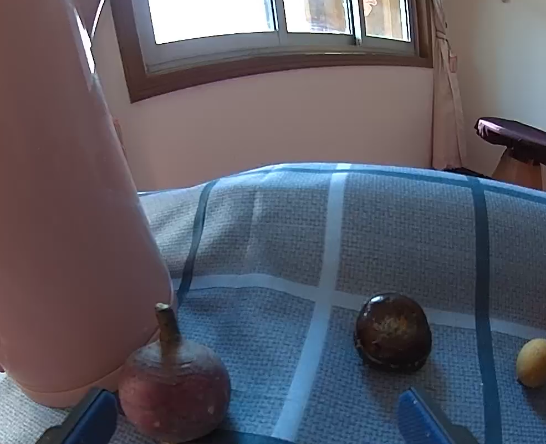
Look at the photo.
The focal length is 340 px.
need distance the purple stemmed fruit located at x=173, y=395 to the dark fruit located at x=393, y=333
(Unit: m) Answer in JSON. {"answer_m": 0.108}
need distance the kettle located at x=5, y=203 to the point at x=439, y=403
(Unit: m) Answer in JSON. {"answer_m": 0.227}
need distance the point at x=477, y=45 to the point at x=144, y=275
(Unit: m) Answer in JSON. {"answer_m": 2.548}
need distance the point at x=462, y=164 to the point at x=341, y=197
(Unit: m) Answer in JSON. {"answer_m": 2.326}
need distance the point at x=401, y=329 to the point at x=45, y=91
(Unit: m) Answer in JSON. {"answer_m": 0.204}
What distance separates the kettle located at x=5, y=203 from the camera? (Unit: m) Answer in JSON. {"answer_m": 0.114}
